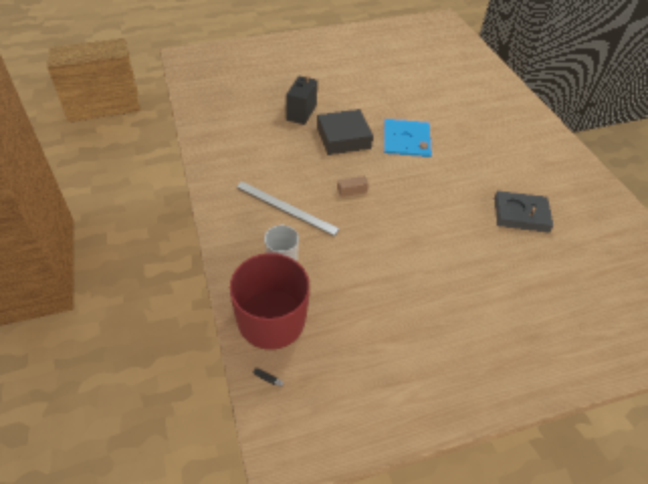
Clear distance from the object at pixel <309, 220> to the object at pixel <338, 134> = 176 mm
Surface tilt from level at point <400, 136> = 1°
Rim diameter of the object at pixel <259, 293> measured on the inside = 118 mm
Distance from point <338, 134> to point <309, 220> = 235 mm
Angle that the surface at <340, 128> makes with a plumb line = 89°
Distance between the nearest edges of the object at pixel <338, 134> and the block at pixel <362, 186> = 103 mm
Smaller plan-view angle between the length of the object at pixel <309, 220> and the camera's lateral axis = 31°
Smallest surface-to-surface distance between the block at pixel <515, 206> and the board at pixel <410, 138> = 162 mm
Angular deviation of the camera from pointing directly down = 39°
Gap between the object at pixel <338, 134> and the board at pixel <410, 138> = 28 mm
